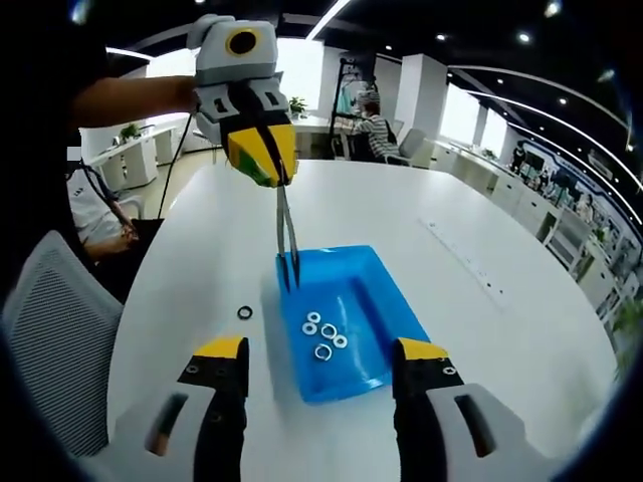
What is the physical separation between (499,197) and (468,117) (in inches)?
141.15

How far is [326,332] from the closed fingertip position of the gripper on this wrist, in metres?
0.101

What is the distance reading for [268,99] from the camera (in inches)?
5.77

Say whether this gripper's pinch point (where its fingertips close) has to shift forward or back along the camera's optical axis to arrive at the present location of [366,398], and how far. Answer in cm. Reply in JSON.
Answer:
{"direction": "forward", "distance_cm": 3.8}

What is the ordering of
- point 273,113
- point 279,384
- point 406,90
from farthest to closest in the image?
point 406,90, point 279,384, point 273,113

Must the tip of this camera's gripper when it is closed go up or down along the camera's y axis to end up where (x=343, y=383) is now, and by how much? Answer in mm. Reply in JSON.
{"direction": "down", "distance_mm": 71}

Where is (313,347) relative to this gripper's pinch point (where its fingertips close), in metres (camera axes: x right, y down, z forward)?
(-0.013, 0.045, 0.079)

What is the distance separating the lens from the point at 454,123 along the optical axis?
143.66 inches

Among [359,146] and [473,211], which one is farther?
[359,146]

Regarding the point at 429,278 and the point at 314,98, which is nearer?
the point at 429,278

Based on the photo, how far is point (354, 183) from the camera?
0.607m

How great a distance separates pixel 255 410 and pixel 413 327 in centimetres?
16.9

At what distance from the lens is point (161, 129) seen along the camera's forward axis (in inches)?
105.26

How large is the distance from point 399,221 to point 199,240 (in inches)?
15.91

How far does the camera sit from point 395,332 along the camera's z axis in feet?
0.683

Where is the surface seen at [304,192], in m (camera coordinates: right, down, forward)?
(-0.044, -0.134, 0.517)

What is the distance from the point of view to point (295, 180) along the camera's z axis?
0.577 metres

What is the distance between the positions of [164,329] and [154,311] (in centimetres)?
3.6

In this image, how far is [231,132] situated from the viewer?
12.0 cm

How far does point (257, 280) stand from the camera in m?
0.274

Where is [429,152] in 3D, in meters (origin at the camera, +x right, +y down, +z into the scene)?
(1.951, -1.717, 3.257)

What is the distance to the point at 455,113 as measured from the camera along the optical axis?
3.506 metres

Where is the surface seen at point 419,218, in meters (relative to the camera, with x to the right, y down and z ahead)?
(0.234, -0.067, 0.473)

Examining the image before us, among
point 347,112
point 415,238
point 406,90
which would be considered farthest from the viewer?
point 406,90

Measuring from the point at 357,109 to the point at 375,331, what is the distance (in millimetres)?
1989

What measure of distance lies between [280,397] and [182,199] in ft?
1.627

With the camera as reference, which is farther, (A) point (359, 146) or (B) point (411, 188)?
(A) point (359, 146)
